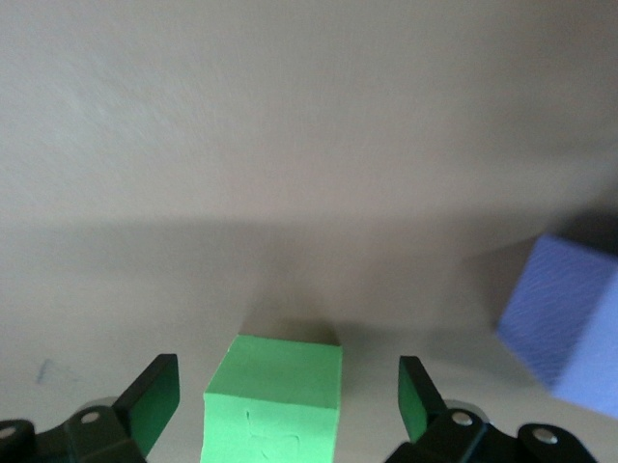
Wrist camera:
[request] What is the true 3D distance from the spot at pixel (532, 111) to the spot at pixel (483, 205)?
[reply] around 0.052m
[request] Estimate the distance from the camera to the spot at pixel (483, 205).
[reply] around 0.195m
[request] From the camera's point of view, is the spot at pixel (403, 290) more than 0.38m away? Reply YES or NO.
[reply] NO
